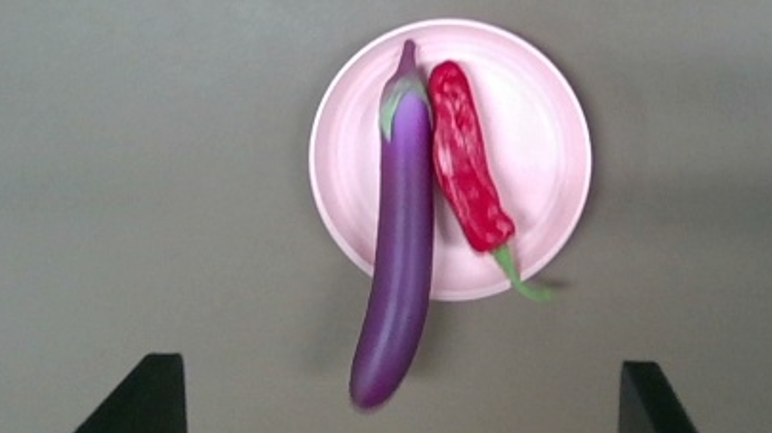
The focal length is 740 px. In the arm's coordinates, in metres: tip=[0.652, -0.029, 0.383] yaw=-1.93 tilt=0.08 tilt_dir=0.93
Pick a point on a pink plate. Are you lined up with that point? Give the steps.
Pink plate: pixel (540, 145)
Where the gripper would land: (474, 182)
Error right in the image ≈ 0.046 m
Error up in the image ≈ 0.022 m
Image right, in the arm's axes = (cos(yaw), sin(yaw)) = (cos(-1.93), sin(-1.93)) = (-0.352, -0.936)
Image up, in the arm's axes = (-sin(yaw), cos(yaw)) = (0.936, -0.352)
Move = error right * image right + error up * image up = 0.046 * (-0.352, -0.936) + 0.022 * (0.936, -0.352) = (0.004, -0.051) m
New position = tip + move = (0.652, -0.029) + (0.004, -0.051) = (0.656, -0.080) m
Length of the move = sqrt(0.004^2 + (-0.051)^2) = 0.051 m
Lined up (within 0.02 m)? 0.051 >= 0.02, so no
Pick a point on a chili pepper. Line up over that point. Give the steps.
Chili pepper: pixel (458, 149)
Where the gripper would land: (474, 182)
Error right in the image ≈ -0.011 m
Error up in the image ≈ 0.023 m
Image right, in the arm's axes = (cos(yaw), sin(yaw)) = (cos(-1.93), sin(-1.93)) = (-0.352, -0.936)
Image up, in the arm's axes = (-sin(yaw), cos(yaw)) = (0.936, -0.352)
Move = error right * image right + error up * image up = -0.011 * (-0.352, -0.936) + 0.023 * (0.936, -0.352) = (0.025, 0.002) m
New position = tip + move = (0.652, -0.029) + (0.025, 0.002) = (0.677, -0.027) m
Length of the move = sqrt(0.025^2 + 0.002^2) = 0.025 m
Already lined up (within 0.02 m)? 0.025 >= 0.02, so no
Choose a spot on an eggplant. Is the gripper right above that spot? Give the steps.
Eggplant: pixel (399, 296)
Where the gripper would land: (474, 182)
Error right in the image ≈ -0.050 m
Error up in the image ≈ -0.072 m
Image right, in the arm's axes = (cos(yaw), sin(yaw)) = (cos(-1.93), sin(-1.93)) = (-0.352, -0.936)
Image up, in the arm's axes = (-sin(yaw), cos(yaw)) = (0.936, -0.352)
Move = error right * image right + error up * image up = -0.050 * (-0.352, -0.936) + (-0.072) * (0.936, -0.352) = (-0.050, 0.072) m
New position = tip + move = (0.652, -0.029) + (-0.050, 0.072) = (0.602, 0.043) m
Length of the move = sqrt((-0.050)^2 + 0.072^2) = 0.088 m
Lined up (within 0.02 m)? 0.088 >= 0.02, so no
